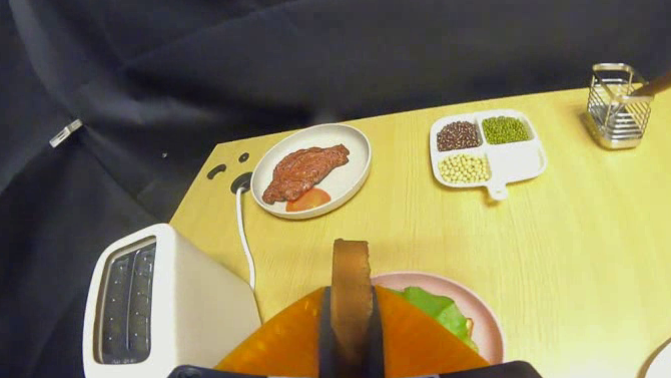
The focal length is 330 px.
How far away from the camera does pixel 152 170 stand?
33.92 inches

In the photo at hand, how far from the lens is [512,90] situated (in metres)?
0.519

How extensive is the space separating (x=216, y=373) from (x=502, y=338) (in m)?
0.271

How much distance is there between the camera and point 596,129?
0.360 metres

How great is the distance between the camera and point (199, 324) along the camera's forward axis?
0.752ft

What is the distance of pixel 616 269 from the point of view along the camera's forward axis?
0.246 m

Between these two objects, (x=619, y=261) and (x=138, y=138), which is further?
(x=138, y=138)

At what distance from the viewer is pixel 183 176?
0.884m

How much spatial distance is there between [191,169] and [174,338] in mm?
754

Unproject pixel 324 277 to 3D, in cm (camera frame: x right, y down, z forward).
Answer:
(-1.4, 12.3, 38.6)

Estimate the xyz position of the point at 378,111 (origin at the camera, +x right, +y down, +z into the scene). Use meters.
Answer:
(0.082, -0.170, 0.615)

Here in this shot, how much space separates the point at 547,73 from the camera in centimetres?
47.5

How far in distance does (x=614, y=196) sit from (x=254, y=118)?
2.219ft

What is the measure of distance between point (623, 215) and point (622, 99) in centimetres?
16.8

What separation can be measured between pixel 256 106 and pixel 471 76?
1.418ft

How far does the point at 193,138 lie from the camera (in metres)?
0.769

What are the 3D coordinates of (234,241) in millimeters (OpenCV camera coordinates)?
(-153, 93, 480)

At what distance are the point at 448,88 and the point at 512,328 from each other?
46.7 cm

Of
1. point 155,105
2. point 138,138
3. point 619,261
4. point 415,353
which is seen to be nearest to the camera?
point 415,353

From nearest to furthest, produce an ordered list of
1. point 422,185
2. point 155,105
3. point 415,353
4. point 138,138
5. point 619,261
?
point 415,353
point 619,261
point 422,185
point 155,105
point 138,138

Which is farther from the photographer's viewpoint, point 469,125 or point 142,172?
point 142,172

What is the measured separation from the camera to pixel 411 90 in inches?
22.22

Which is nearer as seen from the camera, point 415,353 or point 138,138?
point 415,353
